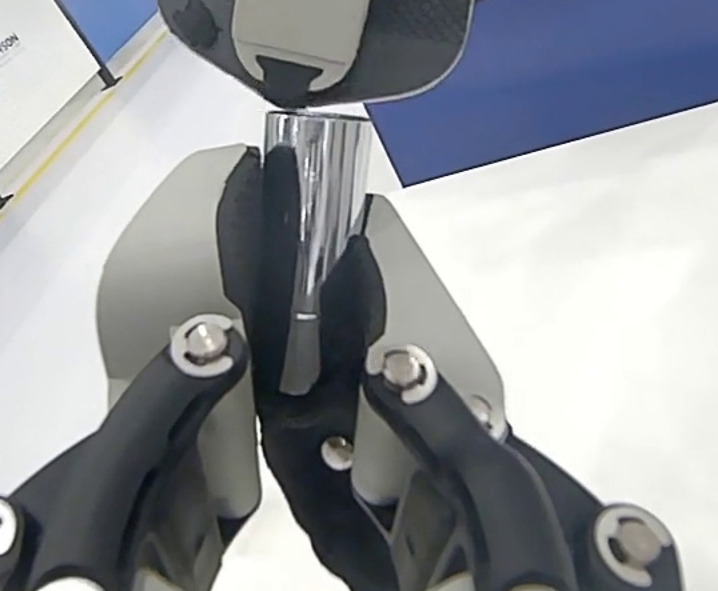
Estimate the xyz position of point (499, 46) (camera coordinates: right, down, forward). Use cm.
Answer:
(14.3, -25.1, 63.1)

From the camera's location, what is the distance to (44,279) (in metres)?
2.406

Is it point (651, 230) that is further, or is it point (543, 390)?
point (651, 230)

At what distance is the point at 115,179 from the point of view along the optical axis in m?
2.859

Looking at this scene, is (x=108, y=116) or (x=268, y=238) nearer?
(x=268, y=238)

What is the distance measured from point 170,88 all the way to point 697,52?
3.473 m

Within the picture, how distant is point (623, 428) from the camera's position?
40.4cm

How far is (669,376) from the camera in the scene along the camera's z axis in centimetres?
41.6

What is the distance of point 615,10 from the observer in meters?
0.585

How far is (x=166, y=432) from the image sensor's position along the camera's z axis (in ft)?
0.257

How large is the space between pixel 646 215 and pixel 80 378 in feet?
5.513

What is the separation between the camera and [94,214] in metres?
2.681

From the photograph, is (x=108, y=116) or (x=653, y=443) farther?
(x=108, y=116)

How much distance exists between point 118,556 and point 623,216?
1.729ft

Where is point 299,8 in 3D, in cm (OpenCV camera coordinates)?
(-0.9, -4.5, 9.6)

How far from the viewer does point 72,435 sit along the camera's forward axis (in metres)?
1.649

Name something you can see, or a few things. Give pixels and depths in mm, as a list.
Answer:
- lock [318,187]: 112 mm

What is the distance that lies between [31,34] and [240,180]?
439.5 cm
